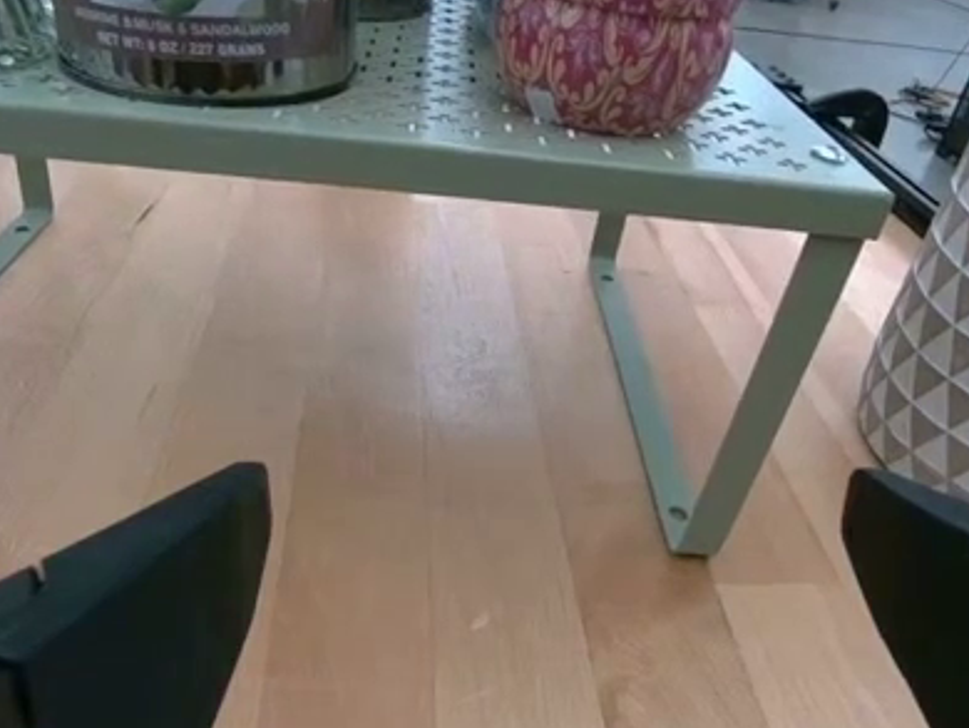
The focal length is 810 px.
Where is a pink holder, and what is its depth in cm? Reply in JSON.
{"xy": [619, 8], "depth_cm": 18.4}
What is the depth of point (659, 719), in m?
0.222
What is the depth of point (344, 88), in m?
0.208
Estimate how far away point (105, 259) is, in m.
0.377
